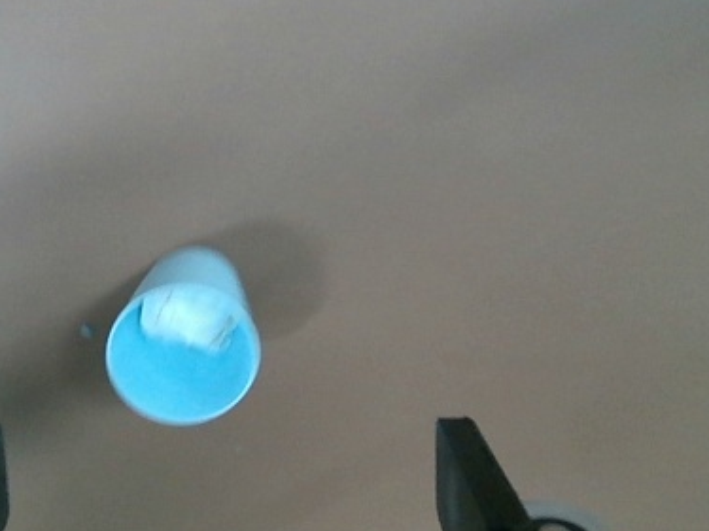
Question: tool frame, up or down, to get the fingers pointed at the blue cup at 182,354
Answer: down

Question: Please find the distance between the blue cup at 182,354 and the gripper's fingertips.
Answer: approx. 25.5 centimetres

